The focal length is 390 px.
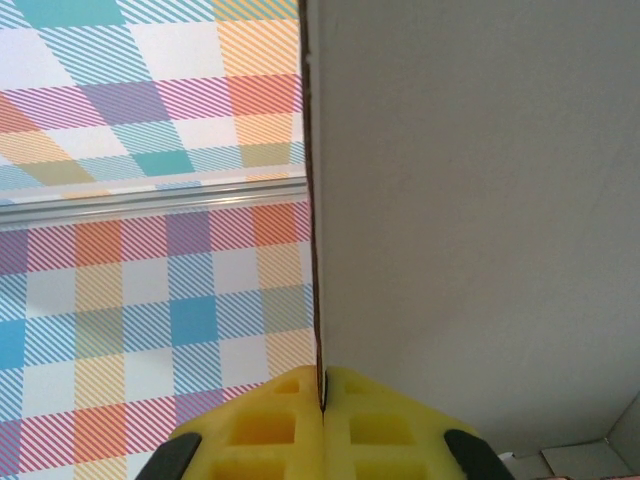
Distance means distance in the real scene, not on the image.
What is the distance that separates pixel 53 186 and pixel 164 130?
28.2 cm

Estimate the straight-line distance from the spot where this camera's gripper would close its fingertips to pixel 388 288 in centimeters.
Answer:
3.0

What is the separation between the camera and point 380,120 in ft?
0.25

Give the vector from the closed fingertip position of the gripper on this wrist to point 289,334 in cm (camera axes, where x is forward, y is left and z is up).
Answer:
(67.1, 5.2, -14.6)

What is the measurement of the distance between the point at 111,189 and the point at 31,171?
0.13 m

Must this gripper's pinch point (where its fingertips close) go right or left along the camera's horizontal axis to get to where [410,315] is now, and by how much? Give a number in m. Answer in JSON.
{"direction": "right", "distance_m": 0.025}

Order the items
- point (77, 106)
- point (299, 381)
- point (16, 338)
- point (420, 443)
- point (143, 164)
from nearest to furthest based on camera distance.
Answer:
1. point (420, 443)
2. point (299, 381)
3. point (77, 106)
4. point (143, 164)
5. point (16, 338)

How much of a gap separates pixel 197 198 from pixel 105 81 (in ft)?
1.14

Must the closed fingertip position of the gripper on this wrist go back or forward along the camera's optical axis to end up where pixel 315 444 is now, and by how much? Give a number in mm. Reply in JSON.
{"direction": "back", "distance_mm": 33}

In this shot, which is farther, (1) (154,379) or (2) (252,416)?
(1) (154,379)

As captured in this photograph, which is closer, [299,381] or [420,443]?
[420,443]

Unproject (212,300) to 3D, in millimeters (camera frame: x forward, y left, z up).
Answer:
(768, 201, -116)

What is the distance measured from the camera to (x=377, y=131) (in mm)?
77

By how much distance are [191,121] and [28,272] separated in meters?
0.47

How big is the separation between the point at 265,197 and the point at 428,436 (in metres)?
0.78

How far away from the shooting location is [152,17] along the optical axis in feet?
1.27

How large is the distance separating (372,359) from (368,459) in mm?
57

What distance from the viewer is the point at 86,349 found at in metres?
0.72

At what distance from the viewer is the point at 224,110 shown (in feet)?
1.82

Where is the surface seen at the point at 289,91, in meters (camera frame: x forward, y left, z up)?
(0.531, 0.035, 0.203)

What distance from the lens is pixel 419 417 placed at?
67mm

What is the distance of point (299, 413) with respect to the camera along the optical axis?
0.07 metres

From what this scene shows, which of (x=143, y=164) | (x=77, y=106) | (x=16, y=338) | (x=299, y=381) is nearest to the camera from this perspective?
(x=299, y=381)

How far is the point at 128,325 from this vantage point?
2.430 ft

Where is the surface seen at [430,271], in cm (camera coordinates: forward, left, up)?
(10.0, -2.9, -0.8)

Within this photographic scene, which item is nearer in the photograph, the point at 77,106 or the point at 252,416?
the point at 252,416

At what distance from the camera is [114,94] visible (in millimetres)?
491
